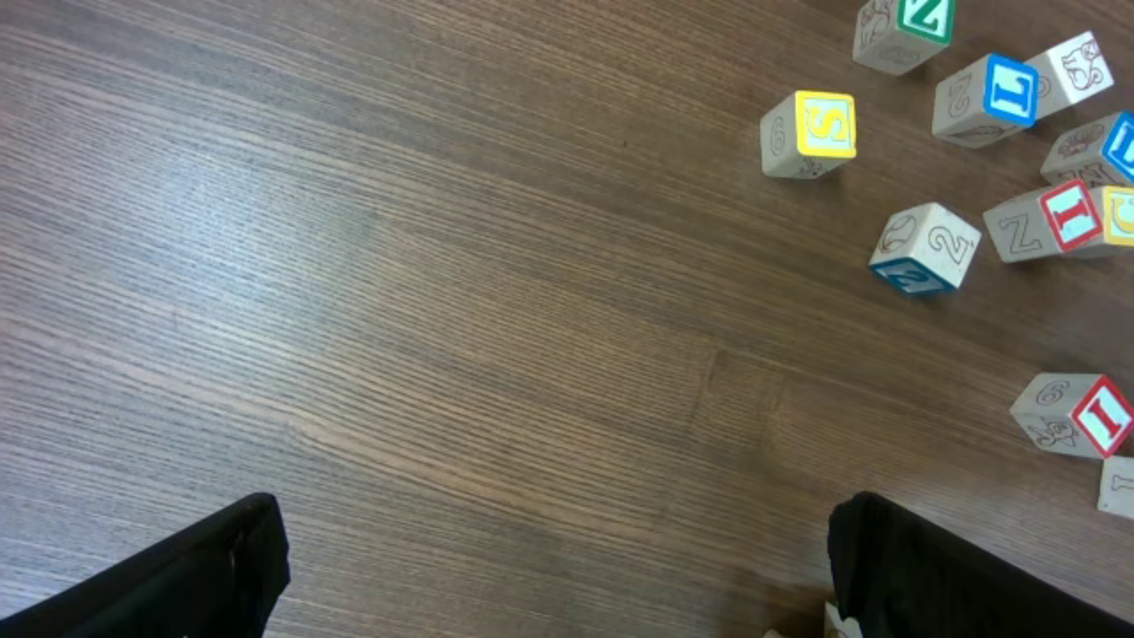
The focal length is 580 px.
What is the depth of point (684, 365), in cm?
26.5
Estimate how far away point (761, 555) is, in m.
0.26
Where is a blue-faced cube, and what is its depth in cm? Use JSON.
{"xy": [927, 245], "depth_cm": 26.0}
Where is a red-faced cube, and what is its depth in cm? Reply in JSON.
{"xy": [1072, 413], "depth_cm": 26.7}
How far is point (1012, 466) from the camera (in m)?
0.29
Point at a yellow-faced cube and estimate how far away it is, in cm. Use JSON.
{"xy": [808, 132], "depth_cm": 25.2}
